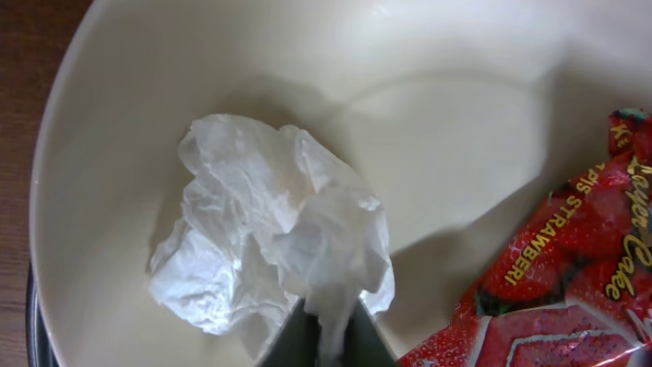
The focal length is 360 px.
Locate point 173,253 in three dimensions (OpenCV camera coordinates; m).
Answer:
(-0.046, 0.021, 0.108)

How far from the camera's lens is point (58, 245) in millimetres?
85

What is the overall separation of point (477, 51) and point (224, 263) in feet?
0.310

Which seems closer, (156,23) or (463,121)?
(156,23)

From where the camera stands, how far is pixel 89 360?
9.7 cm

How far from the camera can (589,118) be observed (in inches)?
3.87

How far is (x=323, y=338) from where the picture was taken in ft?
0.244

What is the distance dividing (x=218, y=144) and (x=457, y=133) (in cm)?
7.0

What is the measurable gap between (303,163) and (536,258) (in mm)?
73

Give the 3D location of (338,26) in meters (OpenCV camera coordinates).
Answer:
(0.003, -0.042, 0.095)

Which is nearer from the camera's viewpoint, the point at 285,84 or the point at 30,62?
the point at 285,84

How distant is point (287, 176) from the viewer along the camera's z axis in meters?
0.100

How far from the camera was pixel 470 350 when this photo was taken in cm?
10.0

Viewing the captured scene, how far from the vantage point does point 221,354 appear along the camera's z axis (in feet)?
0.404

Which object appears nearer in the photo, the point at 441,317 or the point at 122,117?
the point at 122,117

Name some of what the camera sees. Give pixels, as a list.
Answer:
- crumpled white tissue (265,229)

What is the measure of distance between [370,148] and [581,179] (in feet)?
0.195

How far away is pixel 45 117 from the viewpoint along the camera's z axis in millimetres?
70
